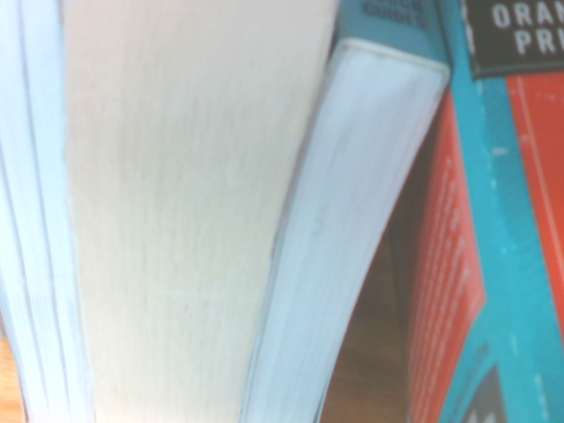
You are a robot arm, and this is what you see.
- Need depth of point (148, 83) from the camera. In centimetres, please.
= 9.9
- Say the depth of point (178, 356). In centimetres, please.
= 14.5
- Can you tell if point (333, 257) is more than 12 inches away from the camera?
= no
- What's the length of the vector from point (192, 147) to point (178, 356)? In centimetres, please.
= 5.6
